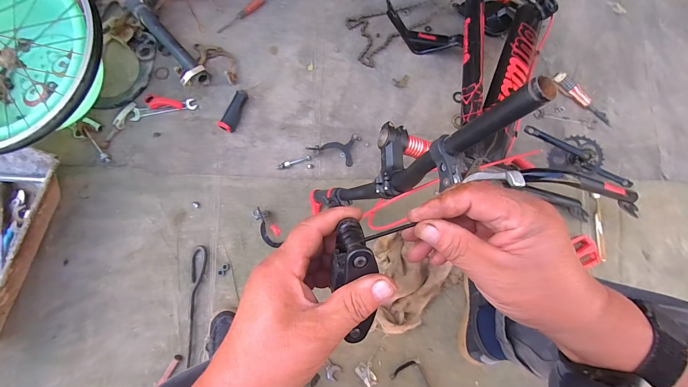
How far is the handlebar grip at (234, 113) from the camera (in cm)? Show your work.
Endpoints: (247, 92), (224, 130)
True span: about 10.5 cm
Span in pixels = sqrt((247 - 224)^2 + (130 - 92)^2) = 44 px
Focal length: about 310 px
Depth = focal length * true span / span in pixels = 310 * 10.5 / 44 = 74.0 cm
